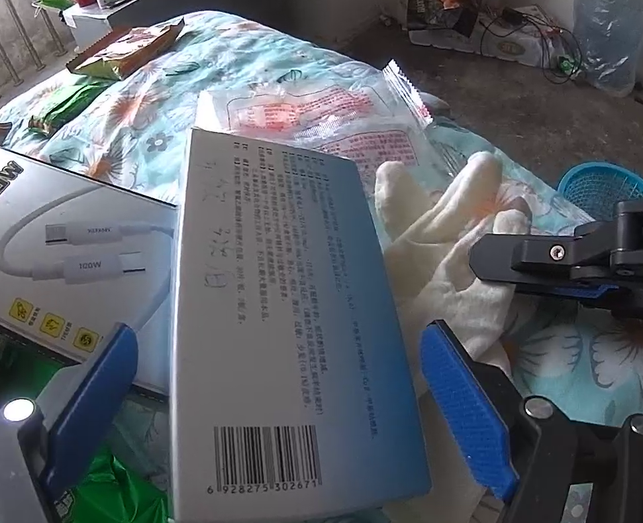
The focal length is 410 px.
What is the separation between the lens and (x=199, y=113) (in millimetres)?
219

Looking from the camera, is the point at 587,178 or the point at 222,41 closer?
the point at 222,41

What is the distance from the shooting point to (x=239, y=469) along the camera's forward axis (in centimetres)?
8.6

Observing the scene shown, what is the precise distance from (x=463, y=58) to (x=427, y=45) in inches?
5.35

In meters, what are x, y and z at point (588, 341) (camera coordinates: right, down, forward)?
(0.120, 0.038, 0.152)

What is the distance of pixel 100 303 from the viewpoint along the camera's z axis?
0.404ft

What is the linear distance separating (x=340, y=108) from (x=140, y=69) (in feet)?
0.649

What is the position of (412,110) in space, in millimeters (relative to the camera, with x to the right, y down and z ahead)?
(56, -88, 225)

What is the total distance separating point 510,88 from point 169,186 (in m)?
1.162

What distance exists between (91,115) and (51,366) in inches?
8.33

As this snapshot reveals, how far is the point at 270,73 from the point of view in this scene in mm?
276

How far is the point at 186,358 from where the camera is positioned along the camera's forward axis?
3.76 inches

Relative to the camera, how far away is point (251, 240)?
0.124 m

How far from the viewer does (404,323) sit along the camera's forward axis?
14.6 cm

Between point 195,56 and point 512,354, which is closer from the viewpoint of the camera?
point 512,354

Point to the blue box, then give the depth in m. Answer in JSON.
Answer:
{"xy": [285, 323], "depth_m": 0.114}

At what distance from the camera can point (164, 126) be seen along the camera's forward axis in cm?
25.3

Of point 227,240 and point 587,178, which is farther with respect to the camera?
point 587,178
